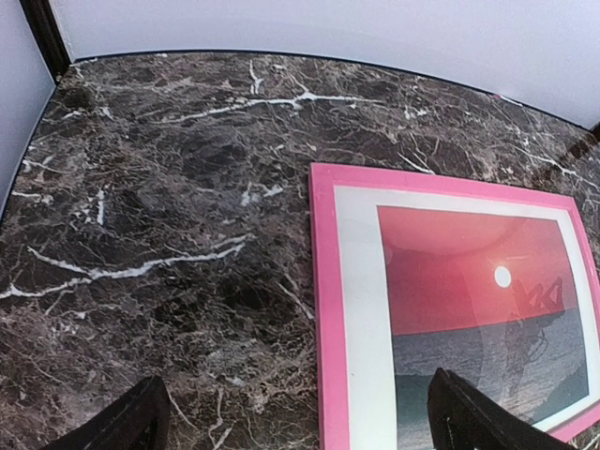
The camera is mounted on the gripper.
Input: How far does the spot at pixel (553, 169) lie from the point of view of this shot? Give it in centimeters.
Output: 42.0cm or so.
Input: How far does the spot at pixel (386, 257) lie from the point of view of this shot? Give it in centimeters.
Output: 29.3cm or so.
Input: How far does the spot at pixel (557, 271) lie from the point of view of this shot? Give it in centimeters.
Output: 31.7cm or so.
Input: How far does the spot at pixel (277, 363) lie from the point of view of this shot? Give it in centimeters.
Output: 24.9cm or so.
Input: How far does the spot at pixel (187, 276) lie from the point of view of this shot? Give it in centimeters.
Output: 26.8cm or so.
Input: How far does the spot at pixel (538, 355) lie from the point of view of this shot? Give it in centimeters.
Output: 26.8cm or so.
